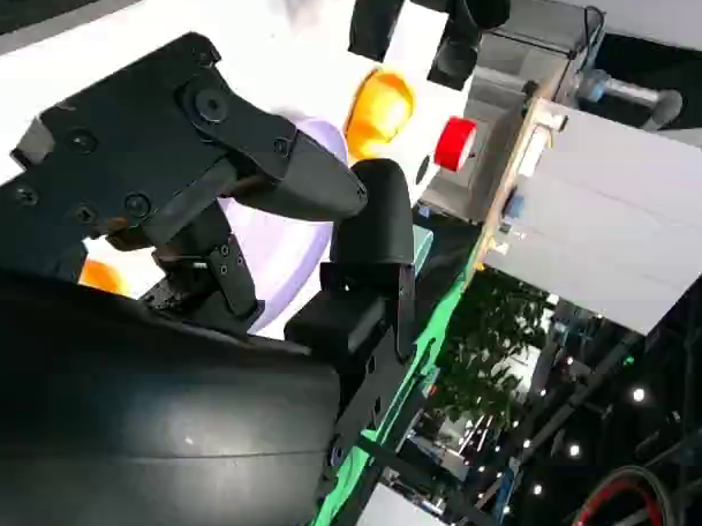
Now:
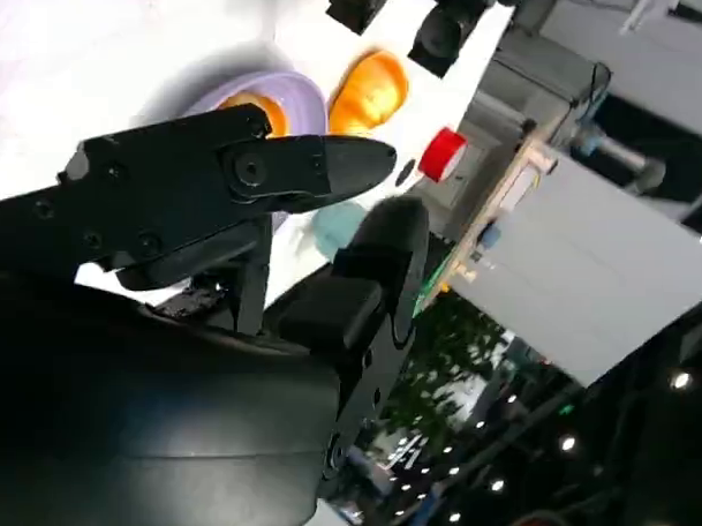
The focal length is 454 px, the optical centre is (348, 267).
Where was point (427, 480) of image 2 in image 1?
[501, 458]
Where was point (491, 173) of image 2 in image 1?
[502, 143]
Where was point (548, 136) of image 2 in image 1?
[552, 94]
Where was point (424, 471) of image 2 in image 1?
[497, 449]
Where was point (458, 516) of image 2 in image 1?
[539, 487]
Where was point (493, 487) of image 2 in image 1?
[571, 452]
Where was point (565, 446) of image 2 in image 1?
[635, 398]
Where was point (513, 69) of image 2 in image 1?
[504, 36]
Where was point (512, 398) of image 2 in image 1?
[570, 360]
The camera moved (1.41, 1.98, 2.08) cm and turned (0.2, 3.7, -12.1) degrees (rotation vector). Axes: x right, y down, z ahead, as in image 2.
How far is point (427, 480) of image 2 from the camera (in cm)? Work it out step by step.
Same point in image 1: (501, 458)
Lens distortion: small
Corrected for the turn = (501, 458) rotated by (-0.2, -3.7, 12.1) degrees = (427, 481)
Disparity in y = 481 - 480 = 1 px, too small to triangulate
Depth: about 416.7 cm
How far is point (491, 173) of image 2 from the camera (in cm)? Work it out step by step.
Same point in image 1: (502, 143)
Lens distortion: small
Corrected for the turn = (502, 143) rotated by (-0.2, -3.7, 12.1) degrees = (492, 178)
Disparity in y = 178 - 173 = 5 px, too small to triangulate
Depth: about 205.9 cm
